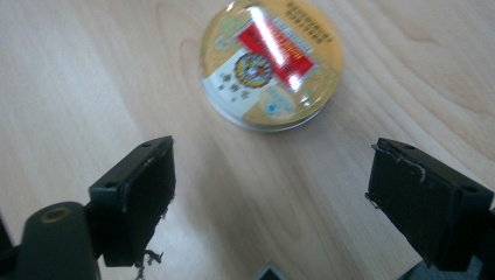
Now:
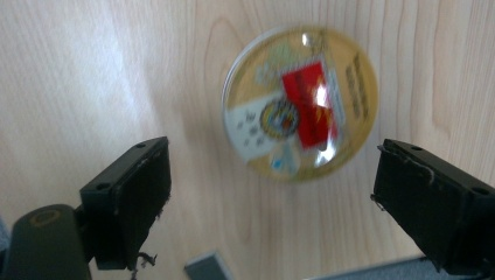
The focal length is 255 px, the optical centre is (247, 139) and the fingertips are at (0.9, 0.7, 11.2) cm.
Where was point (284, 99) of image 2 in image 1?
[248, 53]
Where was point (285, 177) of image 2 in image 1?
[286, 117]
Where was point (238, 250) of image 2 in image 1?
[296, 253]
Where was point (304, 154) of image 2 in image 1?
[291, 91]
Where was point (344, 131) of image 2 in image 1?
[318, 58]
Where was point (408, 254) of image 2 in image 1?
out of view
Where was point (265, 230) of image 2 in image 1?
[313, 214]
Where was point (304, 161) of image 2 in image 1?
[295, 96]
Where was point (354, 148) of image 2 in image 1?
[336, 69]
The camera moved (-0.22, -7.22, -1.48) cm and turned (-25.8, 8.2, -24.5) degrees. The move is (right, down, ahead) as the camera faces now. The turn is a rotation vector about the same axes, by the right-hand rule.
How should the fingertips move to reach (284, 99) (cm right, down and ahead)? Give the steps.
In image 1: (248, 53)
Lens distortion: small
Corrected for the turn = (248, 53) rotated by (25.8, -8.2, 24.5) degrees = (283, -103)
Disparity in y = -103 - 99 = -202 px
Pixels from centre = -103 - 139 = -242 px
Depth = (focal length · move down - pixels from centre · move ahead) / disparity = (255 · (-7.22) - (-242) · (-1.48)) / (-202) = (-1841.1 - 358.16) / (-202) = -2199.26 / (-202) = 10.9 cm
Right of the camera = (x - centre x) · depth / focal length = (284 - 247) · 10.9 / 255 = 1.6 cm
Down from the camera = (y - centre y) · depth / focal length = (99 - 139) · 10.9 / 255 = -1.7 cm
Offset = (right, down, depth) - fingertips = (1.6, -1.7, 10.9) - (0.9, 0.7, 11.2) = (0.7, -2.4, -0.3) cm
Between the fingers? no
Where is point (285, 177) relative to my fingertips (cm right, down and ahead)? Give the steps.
In image 1: (286, 117)
Lens distortion: small
Corrected for the turn = (286, 117) rotated by (25.8, -8.2, 24.5) degrees = (285, 7)
Disparity in y = 7 - 177 = -170 px
Pixels from centre = 7 - 139 = -132 px
Depth = (focal length · move down - pixels from centre · move ahead) / disparity = (255 · (-7.22) - (-132) · (-1.48)) / (-170) = (-1841.1 - 195.36) / (-170) = -2036.46 / (-170) = 12.0 cm
Right of the camera = (x - centre x) · depth / focal length = (285 - 247) · 12.0 / 255 = 1.8 cm
Down from the camera = (y - centre y) · depth / focal length = (177 - 139) · 12.0 / 255 = 1.8 cm
Offset = (right, down, depth) - fingertips = (1.8, 1.8, 12.0) - (0.9, 0.7, 11.2) = (0.9, 1.1, 0.8) cm
Between the fingers? maybe
